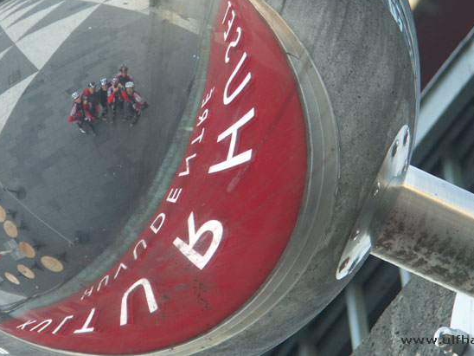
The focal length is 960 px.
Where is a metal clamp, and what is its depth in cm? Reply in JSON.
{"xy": [372, 203], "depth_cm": 108.8}
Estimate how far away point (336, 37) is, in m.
1.036
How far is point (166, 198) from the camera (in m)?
1.020
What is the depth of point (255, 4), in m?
1.031
